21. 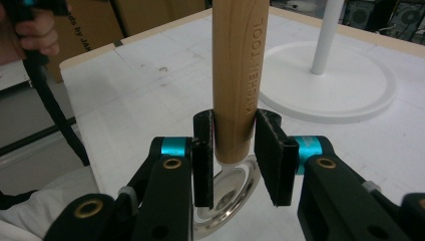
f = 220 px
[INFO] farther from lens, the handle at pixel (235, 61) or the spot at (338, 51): The spot at (338, 51)
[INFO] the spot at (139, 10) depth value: 172.1 centimetres
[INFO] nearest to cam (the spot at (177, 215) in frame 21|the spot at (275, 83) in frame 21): The spot at (177, 215) in frame 21
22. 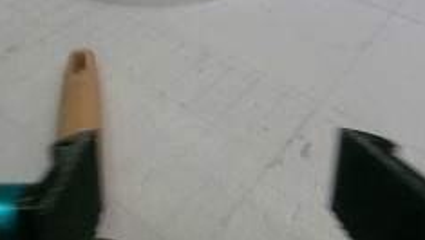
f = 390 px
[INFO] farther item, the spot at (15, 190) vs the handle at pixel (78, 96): The handle at pixel (78, 96)
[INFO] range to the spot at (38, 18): 27.9 centimetres
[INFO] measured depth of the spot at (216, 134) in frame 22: 21.9 centimetres
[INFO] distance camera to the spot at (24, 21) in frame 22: 27.6 centimetres
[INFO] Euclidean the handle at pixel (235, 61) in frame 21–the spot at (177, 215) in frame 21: 5.9 centimetres
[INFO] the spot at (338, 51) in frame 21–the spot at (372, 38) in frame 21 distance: 10.8 centimetres
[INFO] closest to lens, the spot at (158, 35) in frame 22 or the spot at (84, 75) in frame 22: The spot at (84, 75) in frame 22
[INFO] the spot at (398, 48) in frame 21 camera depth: 38.1 centimetres
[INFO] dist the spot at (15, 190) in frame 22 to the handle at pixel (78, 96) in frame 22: 14.3 centimetres
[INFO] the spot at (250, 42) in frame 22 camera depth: 27.7 centimetres
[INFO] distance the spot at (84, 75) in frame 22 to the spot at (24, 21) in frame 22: 9.6 centimetres
